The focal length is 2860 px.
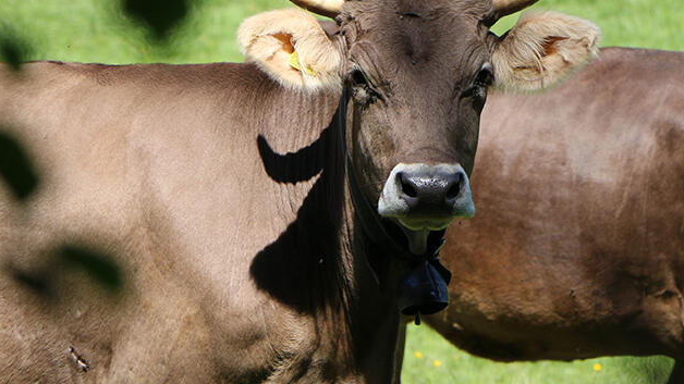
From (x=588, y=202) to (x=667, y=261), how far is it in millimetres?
561

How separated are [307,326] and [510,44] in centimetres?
105

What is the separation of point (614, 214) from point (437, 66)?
5.59 m

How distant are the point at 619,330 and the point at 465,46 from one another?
5.53 metres

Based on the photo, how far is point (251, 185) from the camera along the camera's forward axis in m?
8.68

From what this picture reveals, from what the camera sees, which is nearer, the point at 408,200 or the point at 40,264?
the point at 40,264

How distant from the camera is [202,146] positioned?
8709 millimetres

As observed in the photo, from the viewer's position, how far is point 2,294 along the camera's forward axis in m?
5.94

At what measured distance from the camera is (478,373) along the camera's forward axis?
18.5 meters

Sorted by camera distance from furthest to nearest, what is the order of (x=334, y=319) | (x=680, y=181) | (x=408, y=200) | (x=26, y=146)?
(x=680, y=181) > (x=334, y=319) > (x=408, y=200) > (x=26, y=146)

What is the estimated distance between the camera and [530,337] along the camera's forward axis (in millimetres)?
13648

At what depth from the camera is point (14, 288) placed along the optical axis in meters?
3.41

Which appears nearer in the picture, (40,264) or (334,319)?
(40,264)

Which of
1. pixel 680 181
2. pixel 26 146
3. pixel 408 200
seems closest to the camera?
pixel 26 146

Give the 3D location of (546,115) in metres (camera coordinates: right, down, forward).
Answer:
(1.00, -0.37, 14.00)

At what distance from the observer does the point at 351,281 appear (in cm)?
859

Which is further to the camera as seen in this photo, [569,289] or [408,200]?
[569,289]

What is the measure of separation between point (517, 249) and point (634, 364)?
1.06 meters

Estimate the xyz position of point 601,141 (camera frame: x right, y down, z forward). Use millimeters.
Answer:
(1245, -240, 13662)

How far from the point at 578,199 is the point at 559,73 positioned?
4747 mm

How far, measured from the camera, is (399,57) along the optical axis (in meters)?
7.81

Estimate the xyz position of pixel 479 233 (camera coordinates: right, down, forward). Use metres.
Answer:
(0.66, 0.20, 13.64)

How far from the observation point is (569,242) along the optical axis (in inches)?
526
